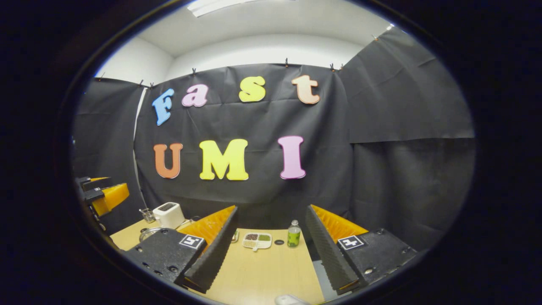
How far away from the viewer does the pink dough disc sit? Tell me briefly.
I can't spot any pink dough disc.
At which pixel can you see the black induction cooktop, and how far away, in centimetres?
I can't find the black induction cooktop in this picture.
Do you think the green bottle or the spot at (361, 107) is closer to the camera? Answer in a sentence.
For the green bottle versus the spot at (361, 107), closer to the camera is the green bottle.
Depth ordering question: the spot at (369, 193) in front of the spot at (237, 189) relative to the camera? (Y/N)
Y
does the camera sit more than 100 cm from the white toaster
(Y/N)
N
